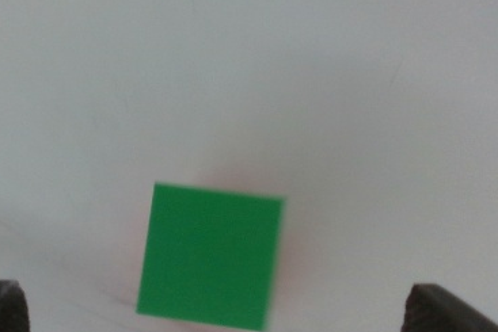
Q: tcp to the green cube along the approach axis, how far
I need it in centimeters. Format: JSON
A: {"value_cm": 10.9}
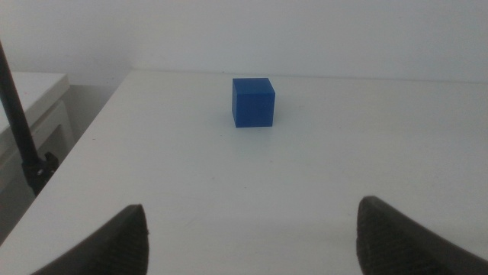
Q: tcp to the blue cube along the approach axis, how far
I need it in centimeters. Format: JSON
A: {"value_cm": 33.6}
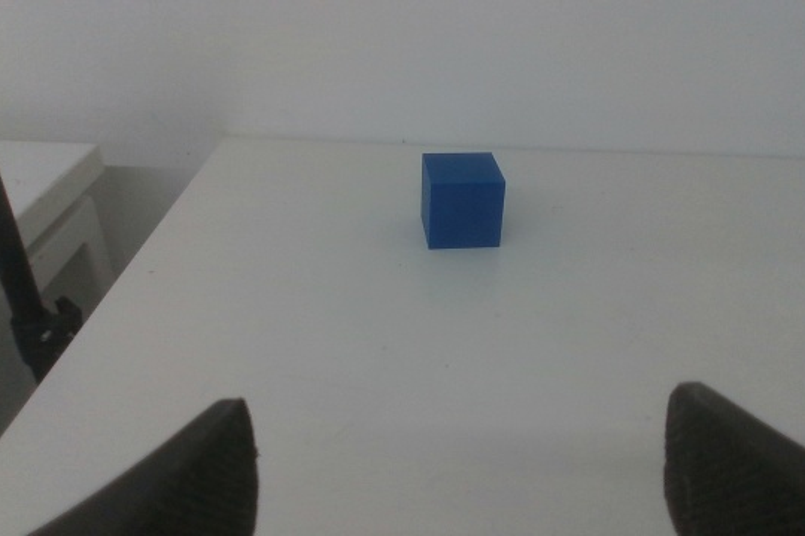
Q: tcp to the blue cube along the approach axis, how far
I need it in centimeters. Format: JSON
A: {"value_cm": 33.6}
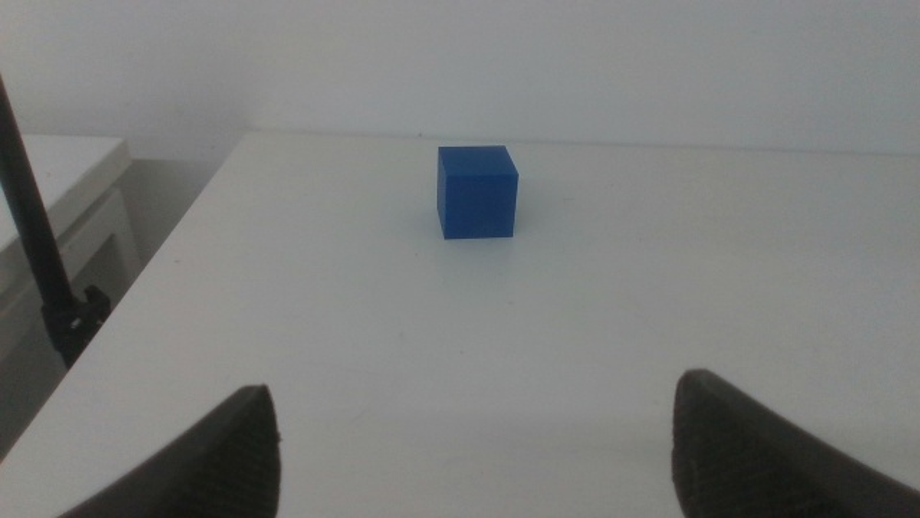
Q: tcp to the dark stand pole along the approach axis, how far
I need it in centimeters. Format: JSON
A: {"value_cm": 32.2}
